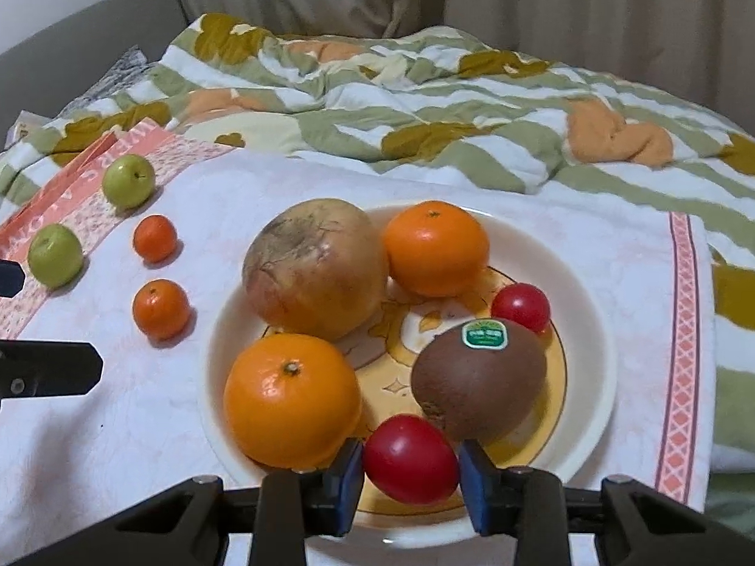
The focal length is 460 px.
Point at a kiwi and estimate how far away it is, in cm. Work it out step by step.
Position in the image: (479, 378)
Edges: (451, 329), (514, 428)
Size in the image = sqrt((514 - 451)^2 + (428 - 329)^2) = 117 px
True size ≈ 5.0 cm
Depth = focal length * true size / size in the image = 460 * 5.0 / 117 = 19.7 cm
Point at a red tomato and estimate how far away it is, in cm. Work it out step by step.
Position in the image: (407, 458)
Edges: (374, 432), (451, 494)
Size in the image = sqrt((451 - 374)^2 + (494 - 432)^2) = 99 px
True size ≈ 3.2 cm
Depth = focal length * true size / size in the image = 460 * 3.2 / 99 = 14.9 cm
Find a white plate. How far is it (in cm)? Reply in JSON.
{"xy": [519, 255], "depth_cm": 25.7}
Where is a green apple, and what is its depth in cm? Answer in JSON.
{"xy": [130, 178], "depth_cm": 34.6}
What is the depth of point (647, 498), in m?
0.081
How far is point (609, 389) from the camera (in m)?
0.186
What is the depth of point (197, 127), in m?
0.794
